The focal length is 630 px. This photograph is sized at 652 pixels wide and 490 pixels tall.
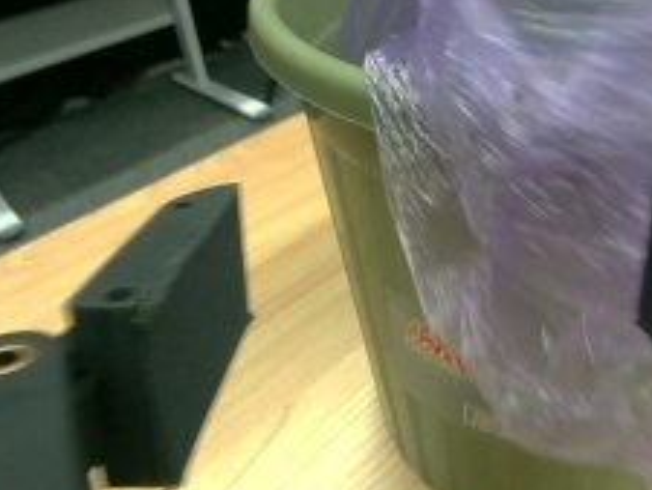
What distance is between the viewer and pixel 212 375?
0.298 feet

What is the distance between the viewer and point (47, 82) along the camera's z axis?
2099mm

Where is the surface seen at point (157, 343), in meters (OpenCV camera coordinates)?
(-0.019, 0.011, 0.074)

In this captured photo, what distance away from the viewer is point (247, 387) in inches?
12.92

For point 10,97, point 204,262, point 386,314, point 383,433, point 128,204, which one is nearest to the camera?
point 204,262

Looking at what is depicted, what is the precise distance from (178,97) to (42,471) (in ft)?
7.35

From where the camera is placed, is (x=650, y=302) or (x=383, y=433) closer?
(x=650, y=302)

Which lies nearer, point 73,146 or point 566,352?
point 566,352

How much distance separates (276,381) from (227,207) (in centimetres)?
24.4

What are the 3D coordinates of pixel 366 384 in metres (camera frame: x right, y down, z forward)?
(0.021, 0.070, 0.319)

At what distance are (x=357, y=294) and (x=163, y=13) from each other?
2049 millimetres

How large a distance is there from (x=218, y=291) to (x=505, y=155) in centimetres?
6.1

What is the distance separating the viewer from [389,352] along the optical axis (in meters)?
0.23

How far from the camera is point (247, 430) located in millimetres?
308

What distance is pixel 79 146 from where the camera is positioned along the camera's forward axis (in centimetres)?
197.5

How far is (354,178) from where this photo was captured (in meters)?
0.17

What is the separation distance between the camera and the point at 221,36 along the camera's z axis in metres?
2.37

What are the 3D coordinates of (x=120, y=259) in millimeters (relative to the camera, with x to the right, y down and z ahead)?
(-26, 2, 83)

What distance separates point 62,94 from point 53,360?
2.29m

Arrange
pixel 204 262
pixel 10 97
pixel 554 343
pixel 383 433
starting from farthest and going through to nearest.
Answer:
pixel 10 97, pixel 383 433, pixel 554 343, pixel 204 262

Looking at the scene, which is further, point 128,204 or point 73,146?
point 73,146

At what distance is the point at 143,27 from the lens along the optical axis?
6.635ft

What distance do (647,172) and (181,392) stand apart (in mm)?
89
